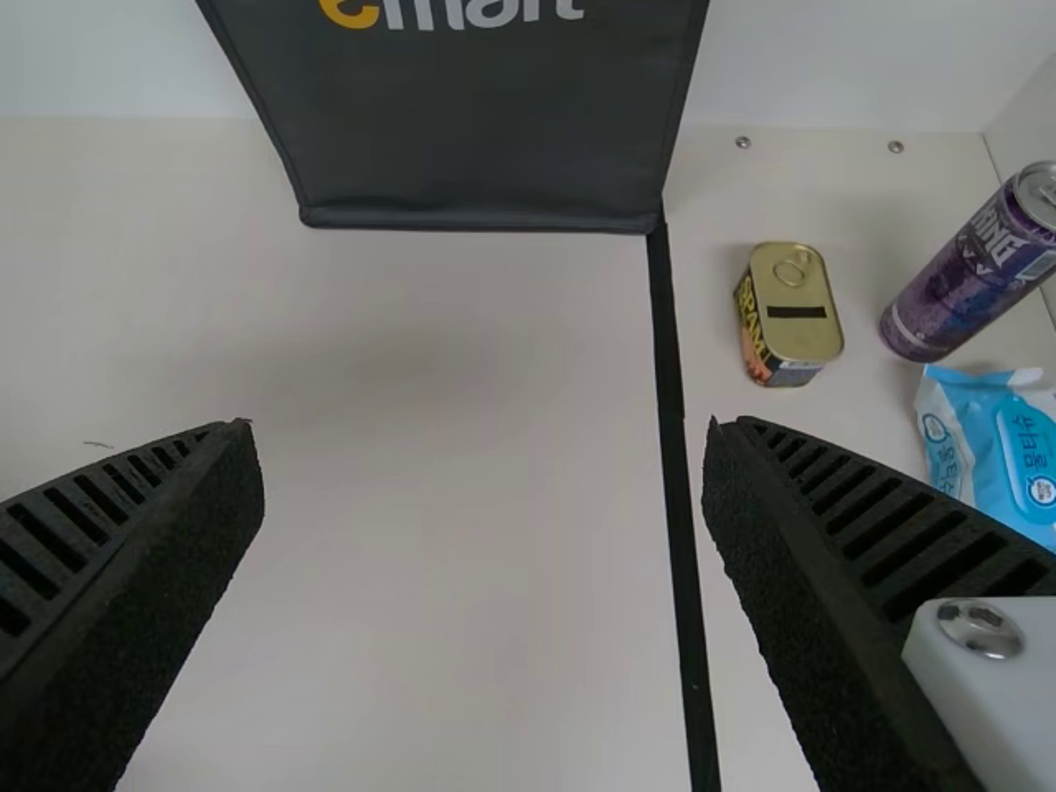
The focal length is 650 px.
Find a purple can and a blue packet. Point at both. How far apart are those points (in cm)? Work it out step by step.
Purple can: at (999, 256), depth ~ 38.5 cm
Blue packet: at (987, 424), depth ~ 41.4 cm
Difference across the image ~ 10.3 cm
Depth difference = 41.4 - 38.5 = 2.9 cm
Distance = sqrt(difference across the image**2 + depth difference**2) = sqrt(10.3**2 + 2.9**2) = 10.7 cm
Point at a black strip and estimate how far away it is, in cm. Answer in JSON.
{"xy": [662, 289], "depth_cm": 51.8}
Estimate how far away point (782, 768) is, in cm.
37.9
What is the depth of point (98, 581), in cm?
7.3
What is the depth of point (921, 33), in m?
0.512
